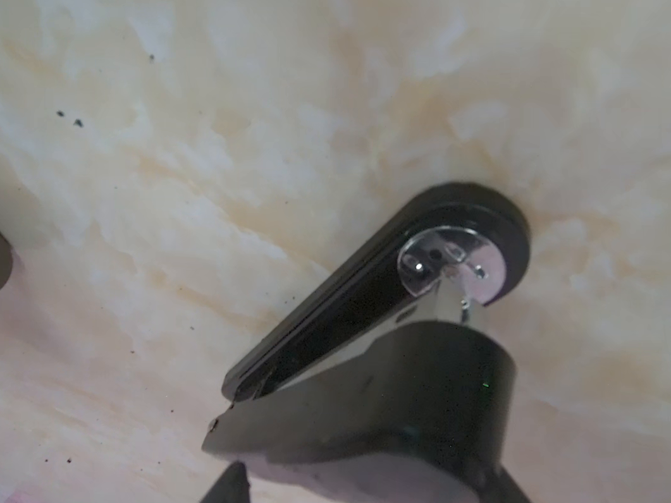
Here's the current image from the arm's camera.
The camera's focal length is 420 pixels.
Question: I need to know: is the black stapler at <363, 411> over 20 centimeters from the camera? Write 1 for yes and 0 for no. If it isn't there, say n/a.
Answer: 0

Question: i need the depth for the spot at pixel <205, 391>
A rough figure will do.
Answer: From the viewpoint of this photo, the spot at pixel <205, 391> is 22 centimeters away.

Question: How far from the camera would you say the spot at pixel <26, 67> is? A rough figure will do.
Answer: The range from the camera to the spot at pixel <26, 67> is 12 centimeters.

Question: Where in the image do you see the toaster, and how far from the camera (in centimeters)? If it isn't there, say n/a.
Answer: n/a

